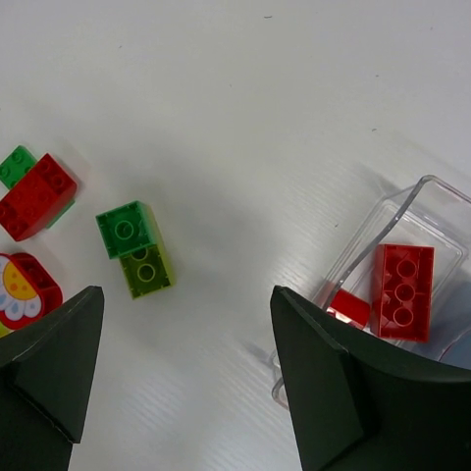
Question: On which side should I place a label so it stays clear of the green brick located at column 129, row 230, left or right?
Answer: right

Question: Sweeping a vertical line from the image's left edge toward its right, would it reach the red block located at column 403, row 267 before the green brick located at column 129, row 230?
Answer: no

